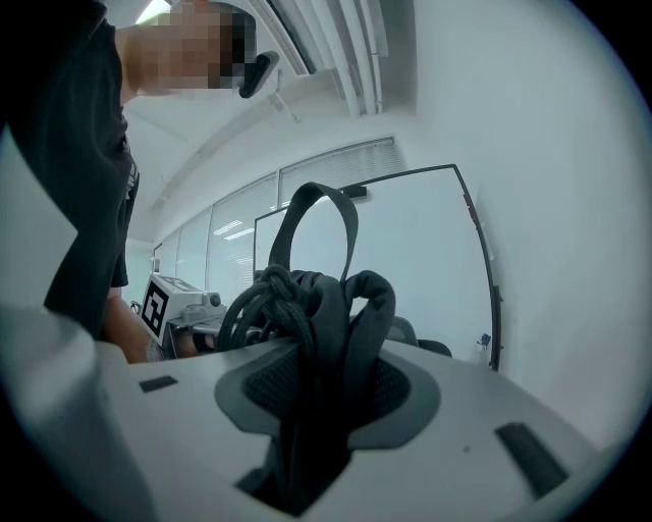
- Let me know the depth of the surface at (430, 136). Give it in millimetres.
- 971 mm
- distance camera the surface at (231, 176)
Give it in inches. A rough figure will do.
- 66 in
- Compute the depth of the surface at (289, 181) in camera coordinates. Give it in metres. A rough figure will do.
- 1.37 m
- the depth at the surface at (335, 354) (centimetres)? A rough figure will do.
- 8 cm
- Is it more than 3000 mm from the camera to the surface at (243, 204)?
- Nope
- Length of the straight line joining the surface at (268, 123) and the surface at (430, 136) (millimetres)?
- 2022 mm
